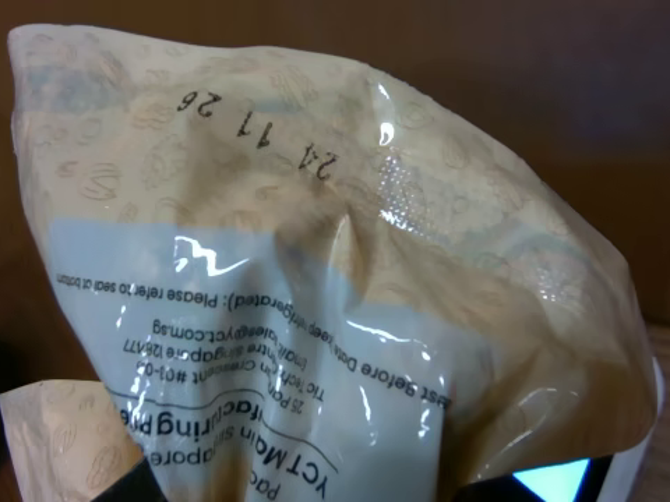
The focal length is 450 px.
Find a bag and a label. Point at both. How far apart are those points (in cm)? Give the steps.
Bag: pixel (348, 301), depth ≈ 6.9 cm
Label: pixel (274, 377), depth ≈ 6.7 cm
Difference in the image plane ≈ 1.5 cm
Depth difference = 6.9 - 6.7 = 0.2 cm
Straight-line distance = sqrt(difference in the image plane^2 + depth difference^2) = sqrt(1.5^2 + 0.2^2) = 1.5 cm
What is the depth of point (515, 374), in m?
0.070
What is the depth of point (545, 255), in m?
0.083
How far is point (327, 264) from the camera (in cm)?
7.3
